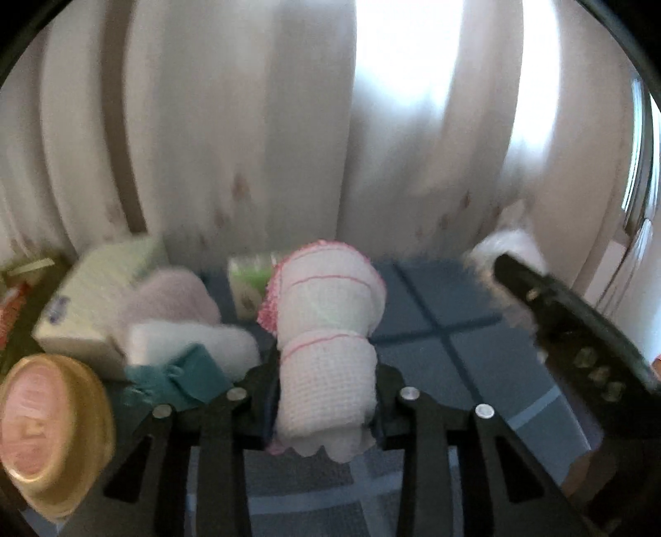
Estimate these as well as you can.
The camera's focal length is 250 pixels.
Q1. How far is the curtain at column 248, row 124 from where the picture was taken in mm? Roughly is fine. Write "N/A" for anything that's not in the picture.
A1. In camera coordinates, the curtain at column 248, row 124 has a depth of 174 mm.

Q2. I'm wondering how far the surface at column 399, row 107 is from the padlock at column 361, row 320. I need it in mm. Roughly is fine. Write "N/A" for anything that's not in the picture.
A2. N/A

